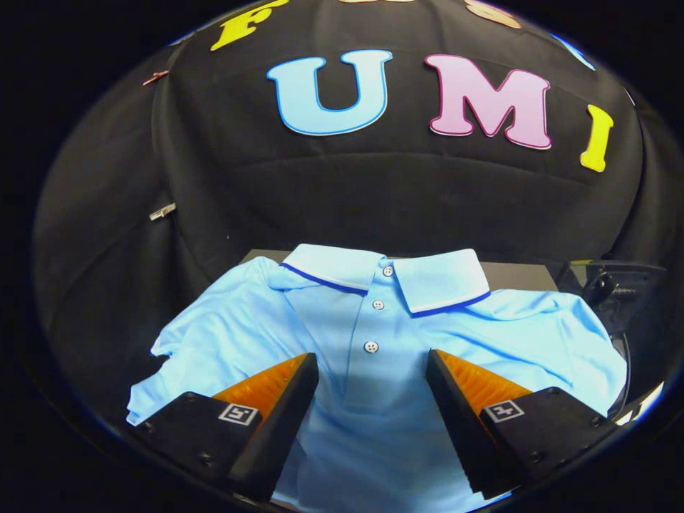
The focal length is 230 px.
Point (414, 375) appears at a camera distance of 12.3 cm.
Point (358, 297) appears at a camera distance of 19.3 cm.
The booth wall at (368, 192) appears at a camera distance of 63.0 cm.
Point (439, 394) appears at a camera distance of 9.7 cm.
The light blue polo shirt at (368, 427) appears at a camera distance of 9.6 cm.
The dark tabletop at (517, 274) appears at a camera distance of 19.6 cm.
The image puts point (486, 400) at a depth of 6.8 cm.
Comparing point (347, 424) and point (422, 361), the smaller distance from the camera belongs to point (347, 424).
